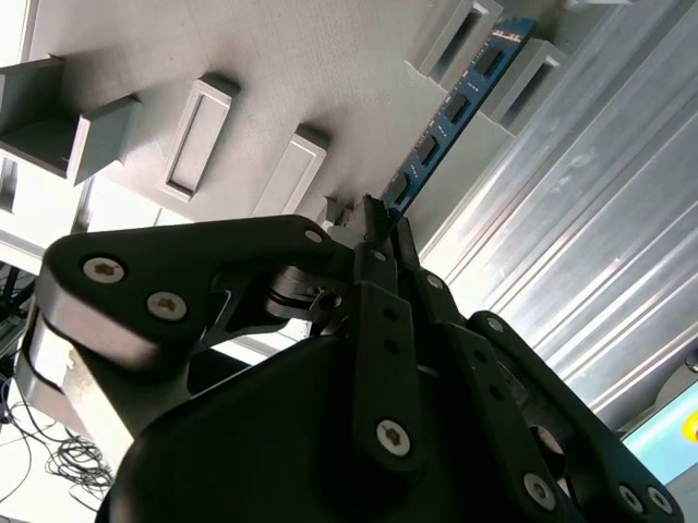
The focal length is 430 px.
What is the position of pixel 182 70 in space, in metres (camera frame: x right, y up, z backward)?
(-0.074, 0.084, -0.192)

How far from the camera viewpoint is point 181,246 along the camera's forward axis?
9.0 centimetres

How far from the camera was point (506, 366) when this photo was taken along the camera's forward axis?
4.41 inches

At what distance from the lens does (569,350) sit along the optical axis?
11.12 inches

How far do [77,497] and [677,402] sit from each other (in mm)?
1998

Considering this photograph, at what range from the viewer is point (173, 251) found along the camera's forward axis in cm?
8.8

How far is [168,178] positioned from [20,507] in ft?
6.83

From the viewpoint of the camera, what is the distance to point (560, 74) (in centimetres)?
17.0

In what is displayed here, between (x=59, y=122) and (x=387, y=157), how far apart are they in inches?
6.16

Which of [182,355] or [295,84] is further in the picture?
[295,84]

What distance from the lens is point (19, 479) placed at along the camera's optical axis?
1567 millimetres

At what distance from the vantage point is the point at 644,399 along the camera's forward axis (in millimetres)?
302

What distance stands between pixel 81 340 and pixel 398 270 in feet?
0.29

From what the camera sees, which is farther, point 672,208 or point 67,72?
point 672,208

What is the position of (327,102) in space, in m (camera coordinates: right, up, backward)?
(-0.009, 0.071, -0.198)

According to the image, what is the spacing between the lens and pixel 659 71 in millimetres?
194

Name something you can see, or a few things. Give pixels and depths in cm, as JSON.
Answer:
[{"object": "ram", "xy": [454, 114], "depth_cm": 15.6}]

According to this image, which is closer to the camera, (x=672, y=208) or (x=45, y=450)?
(x=672, y=208)
